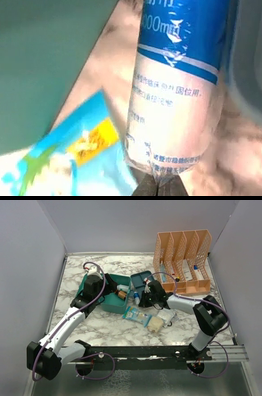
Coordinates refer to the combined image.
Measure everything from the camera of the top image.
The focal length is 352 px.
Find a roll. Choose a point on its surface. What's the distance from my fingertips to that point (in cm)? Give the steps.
Where the fingertips would meet: pixel (161, 179), depth ≈ 14.9 cm
Roll: pixel (180, 54), depth ≈ 11.7 cm
Forward = object depth − fingertip depth = 11.7 − 14.9 = -3.2 cm
Right of the fingertips ≈ 0.8 cm
Down from the fingertips ≈ -4.5 cm
Distance = √(forward² + right² + down²) = √((-3.2)² + 0.8² + (-4.5)²) = 5.6 cm
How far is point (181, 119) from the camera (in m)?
0.125
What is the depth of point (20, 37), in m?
0.135
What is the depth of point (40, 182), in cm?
20.5
